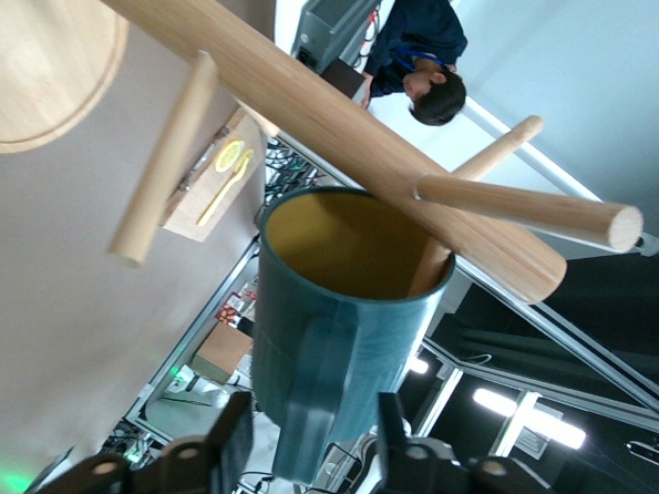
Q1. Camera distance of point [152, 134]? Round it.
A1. 47 cm.

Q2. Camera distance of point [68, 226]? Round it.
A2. 43 cm.

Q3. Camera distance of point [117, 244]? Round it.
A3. 13 cm.

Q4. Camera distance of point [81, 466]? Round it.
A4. 11 cm.

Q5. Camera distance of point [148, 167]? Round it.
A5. 14 cm.

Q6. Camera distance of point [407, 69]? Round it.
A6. 178 cm.

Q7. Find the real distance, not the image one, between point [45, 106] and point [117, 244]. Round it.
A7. 23 cm.

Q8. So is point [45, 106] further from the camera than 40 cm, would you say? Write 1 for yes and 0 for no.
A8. 0

